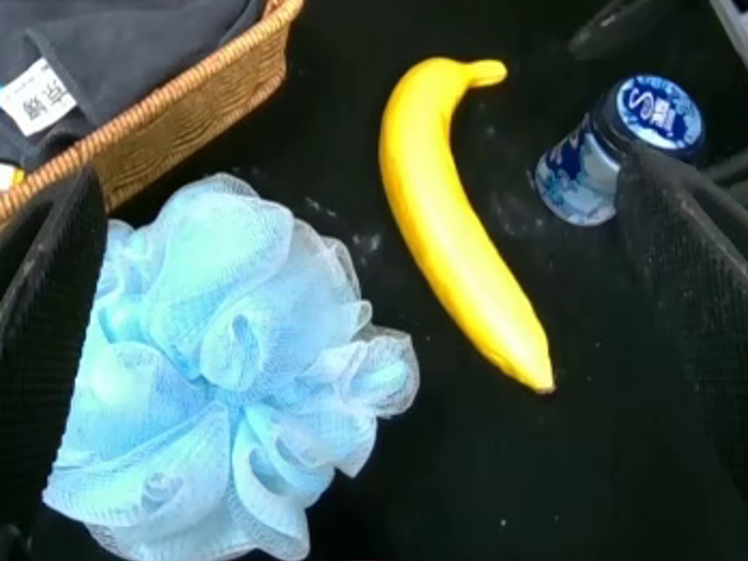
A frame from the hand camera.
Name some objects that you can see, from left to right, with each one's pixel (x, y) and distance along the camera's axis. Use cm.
1. yellow banana: [430, 209]; 33.7 cm
2. blue can: [577, 179]; 35.0 cm

